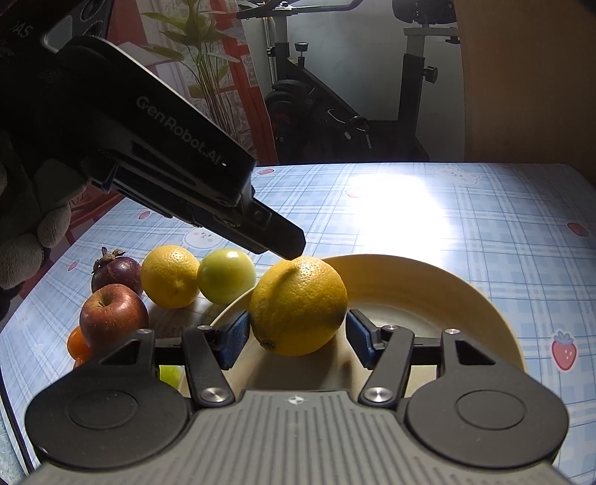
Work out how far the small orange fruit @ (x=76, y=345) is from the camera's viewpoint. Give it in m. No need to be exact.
Depth: 0.18 meters.
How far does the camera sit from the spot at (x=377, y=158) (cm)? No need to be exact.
About 92 centimeters from the camera.
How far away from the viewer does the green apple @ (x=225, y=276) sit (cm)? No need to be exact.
It's about 21 centimeters away.
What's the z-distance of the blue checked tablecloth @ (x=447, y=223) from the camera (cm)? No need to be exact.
Approximately 24 centimeters.
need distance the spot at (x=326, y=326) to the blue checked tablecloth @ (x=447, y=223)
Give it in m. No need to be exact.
I get 0.18 meters.
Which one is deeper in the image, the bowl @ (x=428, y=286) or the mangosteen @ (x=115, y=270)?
My answer is the mangosteen.
